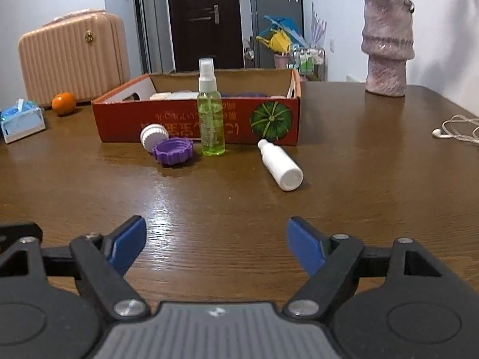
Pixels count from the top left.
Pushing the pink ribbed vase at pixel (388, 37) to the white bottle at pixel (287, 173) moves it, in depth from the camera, closer
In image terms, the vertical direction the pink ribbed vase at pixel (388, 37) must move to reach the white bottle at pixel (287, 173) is down.
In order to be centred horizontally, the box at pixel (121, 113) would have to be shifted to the right.
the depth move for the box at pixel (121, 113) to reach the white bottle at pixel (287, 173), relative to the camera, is closer
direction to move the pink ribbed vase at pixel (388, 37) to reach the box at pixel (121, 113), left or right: left
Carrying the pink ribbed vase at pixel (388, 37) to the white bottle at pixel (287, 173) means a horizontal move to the left in the frame.
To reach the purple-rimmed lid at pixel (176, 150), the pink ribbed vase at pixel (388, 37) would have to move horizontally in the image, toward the left.
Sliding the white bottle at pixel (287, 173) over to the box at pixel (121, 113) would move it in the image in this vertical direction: up.
